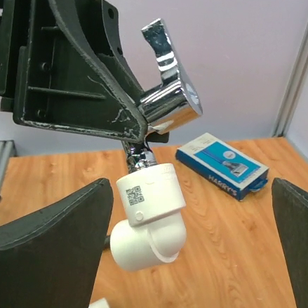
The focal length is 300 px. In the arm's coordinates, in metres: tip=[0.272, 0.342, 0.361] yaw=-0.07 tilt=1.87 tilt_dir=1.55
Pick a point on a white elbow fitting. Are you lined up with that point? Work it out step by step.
White elbow fitting: at (149, 217)
Spot straight below the gripper: (172, 249)
Gap right in the image ≈ -0.015 m
Gap up in the image ≈ 0.008 m
Image right, in the arm's axes = (cos(yaw), sin(yaw)) = (cos(-0.07), sin(-0.07)) = (0.998, -0.070)
Image up, in the arm's axes = (-sin(yaw), cos(yaw)) = (0.070, 0.998)
Move = gap right · image right + gap up · image up = -0.015 · (0.998, -0.070) + 0.008 · (0.070, 0.998) = (-0.014, 0.009) m
New position = tip + move = (0.272, 0.342) + (-0.014, 0.009) = (0.258, 0.351) m
Distance to move = √((-0.014)² + 0.009²) = 0.017 m
Lined up (within 0.02 m)? 0.017 < 0.02, so yes
